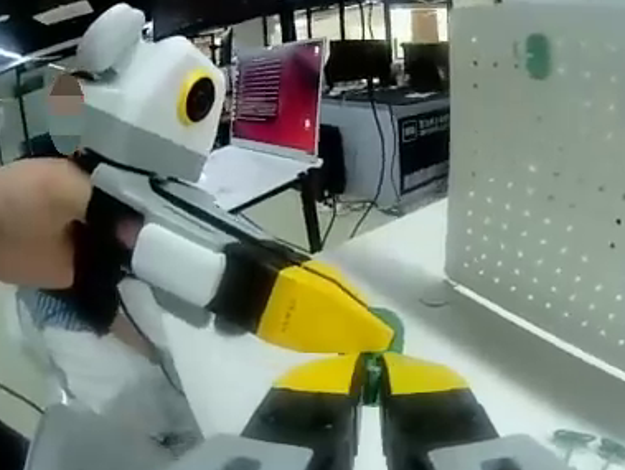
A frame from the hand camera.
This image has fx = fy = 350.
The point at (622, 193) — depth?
approximately 21.5 cm
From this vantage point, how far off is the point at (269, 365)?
approximately 39.7 cm
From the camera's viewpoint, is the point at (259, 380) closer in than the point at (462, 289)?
yes
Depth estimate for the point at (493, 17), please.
approximately 26.4 cm
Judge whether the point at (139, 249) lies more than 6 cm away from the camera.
yes
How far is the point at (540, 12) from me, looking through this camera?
approximately 21.8 cm
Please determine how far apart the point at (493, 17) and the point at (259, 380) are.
approximately 46.8 cm
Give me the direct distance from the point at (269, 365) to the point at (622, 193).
approximately 41.5 cm
